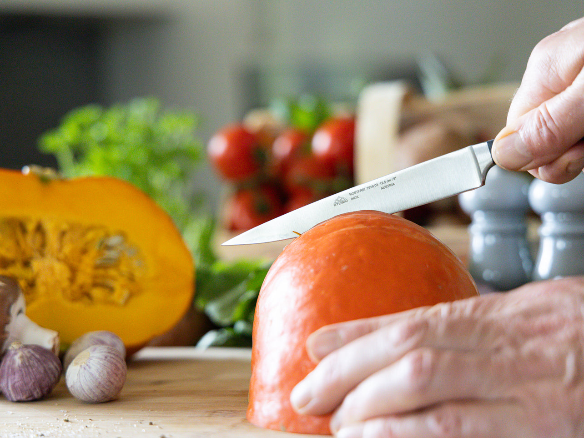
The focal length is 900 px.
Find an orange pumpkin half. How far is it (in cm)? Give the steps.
Pixel: (339, 294)
Edges: (247, 414), (420, 227)
Size in pixels = √((420 - 247)² + (414 - 227)²) = 255 px
Real size ≈ 10.9 cm
Distance = focal length × real size / size in pixels = 900 × 10.9 / 255 = 38.5 cm
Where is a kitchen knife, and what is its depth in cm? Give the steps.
Pixel: (384, 193)
Edges: (224, 243), (490, 160)
Size in pixels = √((490 - 224)² + (243 - 160)²) = 279 px
Real size ≈ 13.7 cm
Distance = focal length × real size / size in pixels = 900 × 13.7 / 279 = 44.2 cm
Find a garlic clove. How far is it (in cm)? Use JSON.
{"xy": [28, 372], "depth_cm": 43.6}
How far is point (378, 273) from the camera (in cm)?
37.7
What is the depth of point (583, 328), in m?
0.353
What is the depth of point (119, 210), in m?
0.518
